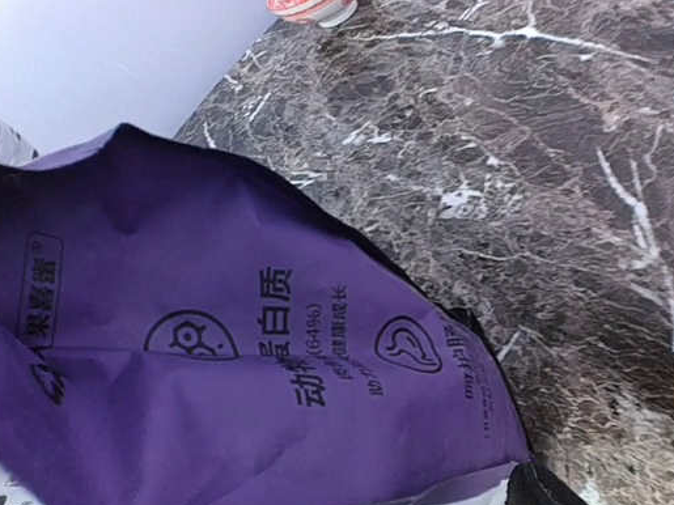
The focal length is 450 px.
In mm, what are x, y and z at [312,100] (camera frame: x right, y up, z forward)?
(-24, 143, 406)

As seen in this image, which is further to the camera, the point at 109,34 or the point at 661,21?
the point at 109,34

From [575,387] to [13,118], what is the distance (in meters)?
0.616

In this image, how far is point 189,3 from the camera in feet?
1.664

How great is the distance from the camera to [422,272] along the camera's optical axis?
267 millimetres

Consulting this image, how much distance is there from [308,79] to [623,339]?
36.6 centimetres

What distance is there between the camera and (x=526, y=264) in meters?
0.233

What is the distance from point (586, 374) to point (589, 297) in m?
0.041

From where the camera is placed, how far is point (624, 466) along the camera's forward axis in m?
0.162

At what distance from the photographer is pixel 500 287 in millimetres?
236

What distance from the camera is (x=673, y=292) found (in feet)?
0.594

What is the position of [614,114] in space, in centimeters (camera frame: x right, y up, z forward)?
(17.4, 8.9, 23.7)

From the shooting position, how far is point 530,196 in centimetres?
24.8

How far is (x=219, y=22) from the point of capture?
544mm

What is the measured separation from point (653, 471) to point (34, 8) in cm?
67.9

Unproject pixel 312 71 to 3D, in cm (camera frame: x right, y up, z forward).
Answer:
(-2.6, 18.3, 43.0)

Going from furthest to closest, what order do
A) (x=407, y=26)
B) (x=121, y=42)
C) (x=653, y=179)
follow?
(x=121, y=42) → (x=407, y=26) → (x=653, y=179)

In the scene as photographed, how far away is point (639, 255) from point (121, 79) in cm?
57.7

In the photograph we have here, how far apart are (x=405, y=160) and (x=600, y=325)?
0.176 m

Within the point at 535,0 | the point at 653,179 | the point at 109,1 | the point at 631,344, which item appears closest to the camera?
the point at 631,344

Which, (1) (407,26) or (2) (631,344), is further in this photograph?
(1) (407,26)

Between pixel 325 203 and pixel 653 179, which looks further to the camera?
pixel 325 203

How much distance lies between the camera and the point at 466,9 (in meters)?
0.352
